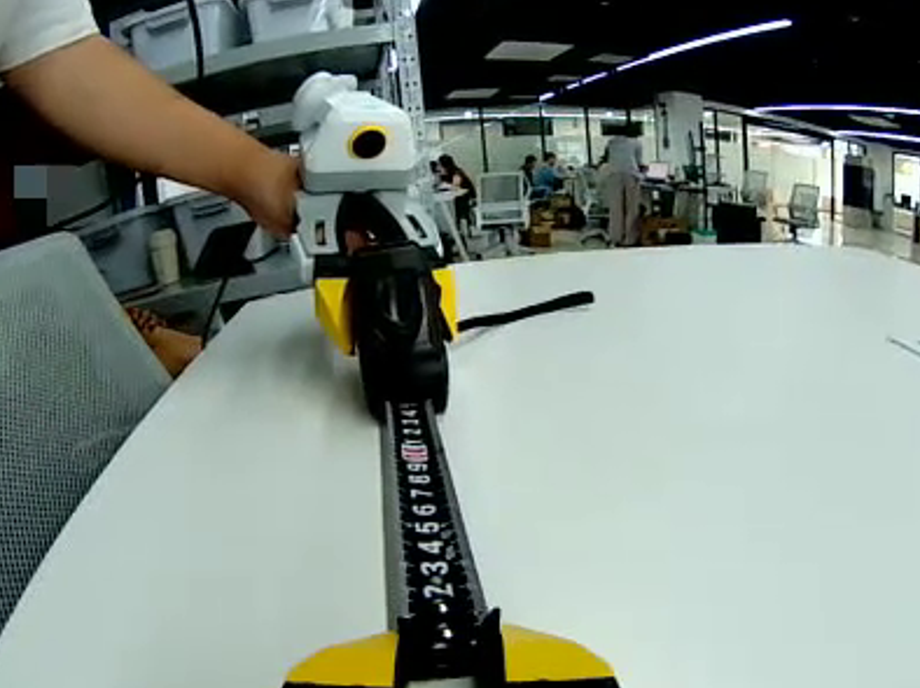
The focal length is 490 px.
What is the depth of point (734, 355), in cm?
28.6
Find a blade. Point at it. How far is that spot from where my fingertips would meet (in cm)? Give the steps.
Where the fingertips would meet: at (468, 624), depth ≈ 12.5 cm
Blade: at (437, 605), depth ≈ 12.4 cm
Forward = object depth - fingertip depth = 12.4 - 12.5 = -0.1 cm
Right of the fingertips ≈ -0.8 cm
Down from the fingertips ≈ -0.7 cm
Straight-line distance = sqrt(forward^2 + right^2 + down^2) = sqrt((-0.1)^2 + (-0.8)^2 + (-0.7)^2) = 1.1 cm
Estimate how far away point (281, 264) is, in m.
1.10
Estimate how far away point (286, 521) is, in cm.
18.3
